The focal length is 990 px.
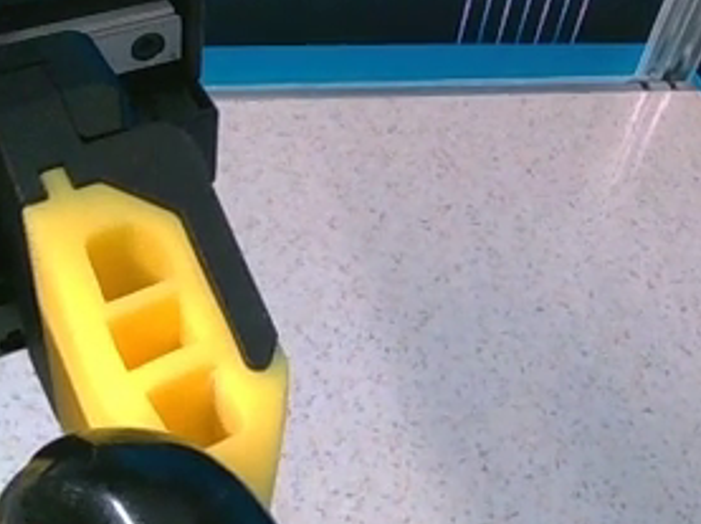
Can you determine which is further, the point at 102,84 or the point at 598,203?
the point at 598,203

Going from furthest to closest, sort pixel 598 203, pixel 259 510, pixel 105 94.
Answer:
1. pixel 598 203
2. pixel 105 94
3. pixel 259 510

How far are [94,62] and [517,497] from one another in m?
0.44

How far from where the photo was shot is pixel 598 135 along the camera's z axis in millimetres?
779

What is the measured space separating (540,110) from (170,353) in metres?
0.69

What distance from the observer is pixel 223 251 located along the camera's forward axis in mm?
144

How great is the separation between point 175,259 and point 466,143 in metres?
0.62

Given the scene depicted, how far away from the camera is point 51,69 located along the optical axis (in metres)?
0.15

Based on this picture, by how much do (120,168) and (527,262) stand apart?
1.796ft

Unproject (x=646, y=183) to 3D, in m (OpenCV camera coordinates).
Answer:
(0.230, -0.061, 0.748)

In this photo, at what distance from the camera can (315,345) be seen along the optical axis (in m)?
0.60

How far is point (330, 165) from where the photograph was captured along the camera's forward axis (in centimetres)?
70.7

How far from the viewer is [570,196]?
2.376ft

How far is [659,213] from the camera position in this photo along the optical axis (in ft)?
2.38

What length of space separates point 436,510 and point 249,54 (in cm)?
42.0

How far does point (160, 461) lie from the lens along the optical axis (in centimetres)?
11.6

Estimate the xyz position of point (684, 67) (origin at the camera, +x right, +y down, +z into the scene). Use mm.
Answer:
(312, -182, 891)

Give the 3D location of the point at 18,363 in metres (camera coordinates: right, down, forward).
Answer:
(-0.177, 0.054, 0.561)

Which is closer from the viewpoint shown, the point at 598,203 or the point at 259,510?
the point at 259,510

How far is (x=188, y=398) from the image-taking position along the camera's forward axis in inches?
5.45

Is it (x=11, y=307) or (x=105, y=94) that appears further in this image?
(x=11, y=307)

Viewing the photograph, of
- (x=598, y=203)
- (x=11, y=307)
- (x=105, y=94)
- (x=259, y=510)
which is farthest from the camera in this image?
(x=598, y=203)

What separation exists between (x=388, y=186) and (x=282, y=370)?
56.5 centimetres
